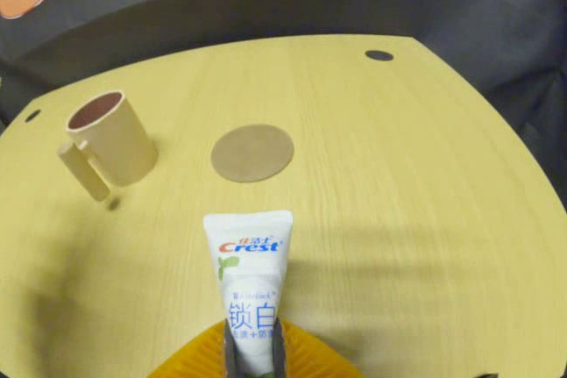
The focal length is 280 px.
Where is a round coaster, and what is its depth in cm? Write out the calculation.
Pixel: (252, 152)
Edges: (211, 153), (293, 153)
Apparent size = 293 - 211 = 82 px
Real size ≈ 9.2 cm
Depth = focal length · real size / apparent size = 280 · 9.2 / 82 = 31.4 cm
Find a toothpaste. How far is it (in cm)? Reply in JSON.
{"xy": [248, 238], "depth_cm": 14.8}
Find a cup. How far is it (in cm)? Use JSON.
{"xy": [108, 141], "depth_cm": 26.0}
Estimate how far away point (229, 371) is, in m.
0.09
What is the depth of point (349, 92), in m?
0.36
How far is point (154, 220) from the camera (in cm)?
26.8
